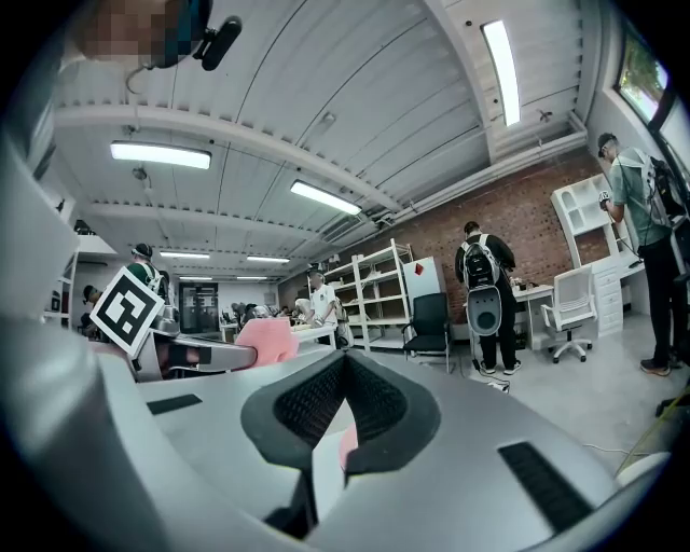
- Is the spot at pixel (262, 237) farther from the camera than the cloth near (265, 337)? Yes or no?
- yes
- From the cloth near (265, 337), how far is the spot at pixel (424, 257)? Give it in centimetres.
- about 302.3 centimetres
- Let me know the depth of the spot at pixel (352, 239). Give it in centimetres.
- about 392.6 centimetres
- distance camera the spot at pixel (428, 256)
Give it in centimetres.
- about 274.3 centimetres
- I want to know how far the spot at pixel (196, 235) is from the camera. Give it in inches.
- about 115.1 inches
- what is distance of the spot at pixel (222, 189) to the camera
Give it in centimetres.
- about 193.4 centimetres
